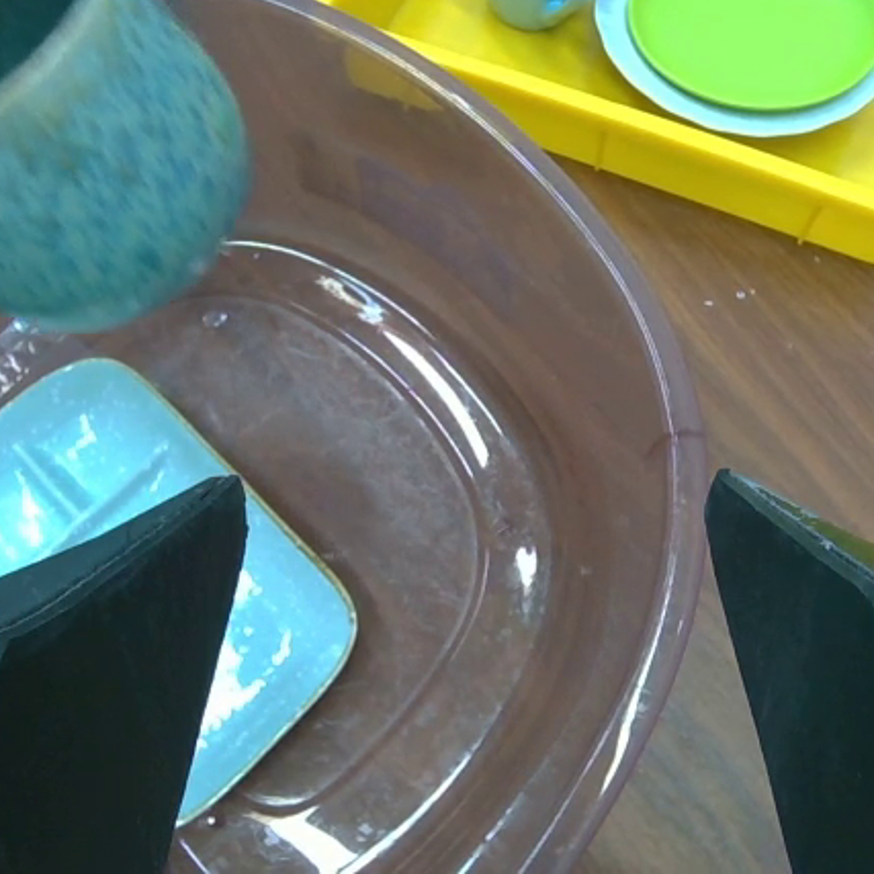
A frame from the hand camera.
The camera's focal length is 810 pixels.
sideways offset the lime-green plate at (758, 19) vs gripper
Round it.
right 17 centimetres

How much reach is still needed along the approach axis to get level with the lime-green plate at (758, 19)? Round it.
about 40 centimetres

